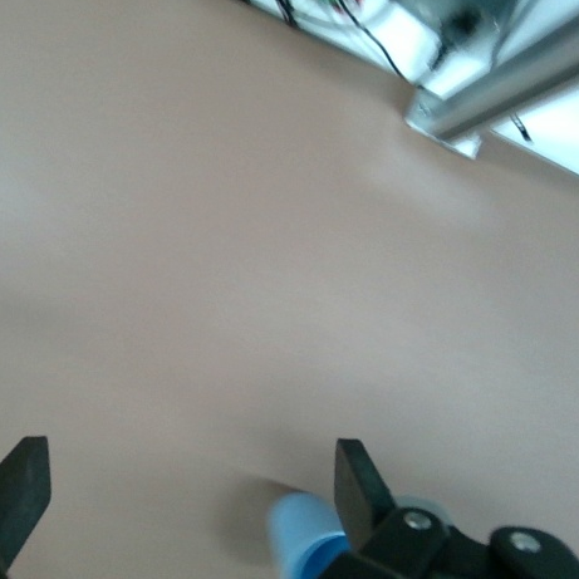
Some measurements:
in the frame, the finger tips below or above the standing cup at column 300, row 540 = above
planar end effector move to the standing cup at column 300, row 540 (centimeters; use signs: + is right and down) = (+7.3, +16.6)
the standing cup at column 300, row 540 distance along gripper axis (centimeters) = 21.5
